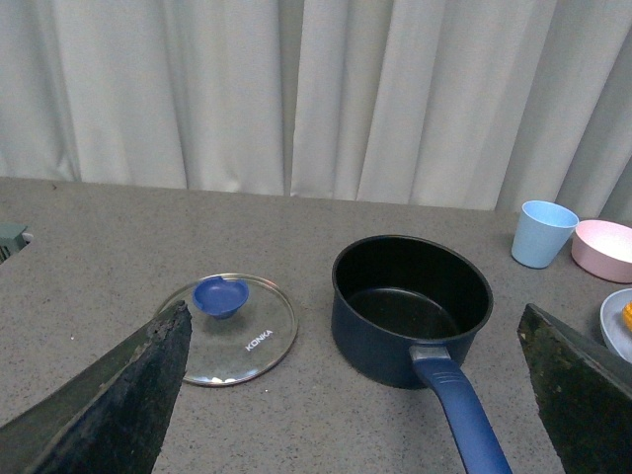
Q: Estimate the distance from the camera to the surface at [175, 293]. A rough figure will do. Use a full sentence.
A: Measured from the camera, the surface at [175, 293] is 49 centimetres away.
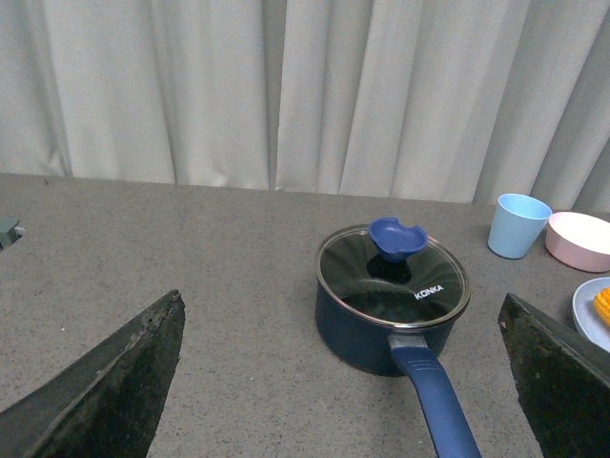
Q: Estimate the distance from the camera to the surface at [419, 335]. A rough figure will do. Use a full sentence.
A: Measured from the camera, the surface at [419, 335] is 36 centimetres away.
